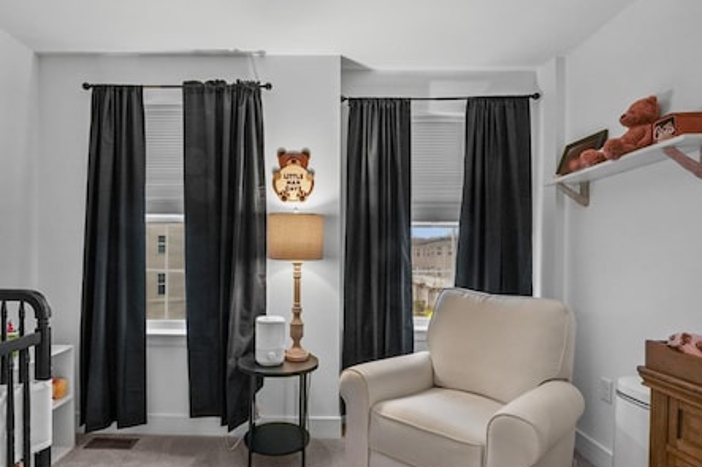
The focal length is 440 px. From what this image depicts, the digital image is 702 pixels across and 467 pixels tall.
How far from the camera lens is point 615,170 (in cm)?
242

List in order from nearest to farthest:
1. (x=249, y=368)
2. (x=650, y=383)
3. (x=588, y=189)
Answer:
(x=650, y=383) → (x=249, y=368) → (x=588, y=189)

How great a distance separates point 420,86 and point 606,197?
52.8 inches

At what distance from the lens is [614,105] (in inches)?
103

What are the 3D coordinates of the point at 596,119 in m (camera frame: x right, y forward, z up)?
(1.36, 2.74, 0.63)

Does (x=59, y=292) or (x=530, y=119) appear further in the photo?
(x=530, y=119)

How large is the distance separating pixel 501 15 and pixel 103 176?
242cm

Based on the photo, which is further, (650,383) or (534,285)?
(534,285)

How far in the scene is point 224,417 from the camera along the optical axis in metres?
2.60

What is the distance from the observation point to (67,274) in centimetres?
267

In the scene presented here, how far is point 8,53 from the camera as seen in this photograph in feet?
8.09

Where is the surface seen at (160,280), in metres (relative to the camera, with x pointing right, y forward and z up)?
(-1.29, 2.87, -0.33)

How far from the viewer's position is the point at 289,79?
112 inches

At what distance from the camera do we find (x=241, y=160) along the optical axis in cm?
272

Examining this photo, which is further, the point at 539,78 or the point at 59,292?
the point at 539,78

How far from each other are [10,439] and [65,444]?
1390mm

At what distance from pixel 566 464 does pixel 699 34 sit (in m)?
1.92

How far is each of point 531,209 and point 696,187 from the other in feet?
3.52

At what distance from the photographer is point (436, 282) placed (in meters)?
3.24

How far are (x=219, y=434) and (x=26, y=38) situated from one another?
105 inches

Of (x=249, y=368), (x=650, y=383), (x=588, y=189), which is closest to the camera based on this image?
(x=650, y=383)

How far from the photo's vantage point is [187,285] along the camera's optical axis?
8.75 ft

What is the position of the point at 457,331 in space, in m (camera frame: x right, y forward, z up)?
(0.54, 2.34, -0.52)
